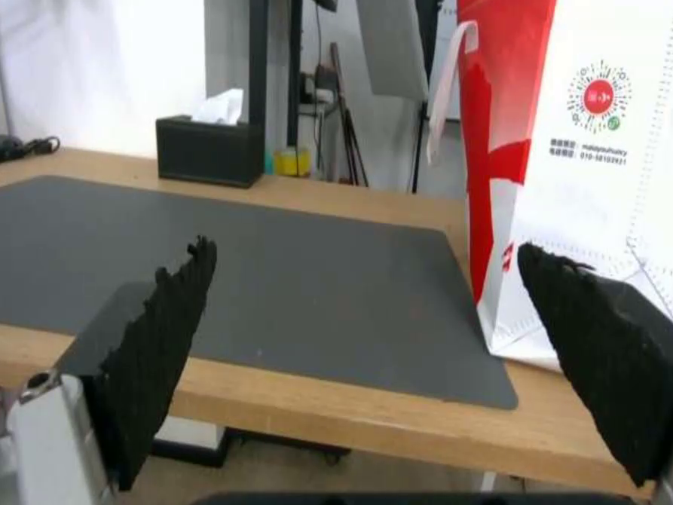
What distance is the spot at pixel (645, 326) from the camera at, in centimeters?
roughly 8.1 cm
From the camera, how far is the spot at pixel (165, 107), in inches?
roughly 35.9 in
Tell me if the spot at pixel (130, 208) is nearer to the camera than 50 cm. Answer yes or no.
no
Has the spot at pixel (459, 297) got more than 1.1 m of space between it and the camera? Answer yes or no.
no
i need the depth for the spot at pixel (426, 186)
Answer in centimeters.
roughly 306.2 cm
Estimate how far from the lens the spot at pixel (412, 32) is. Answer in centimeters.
roughly 164.5 cm
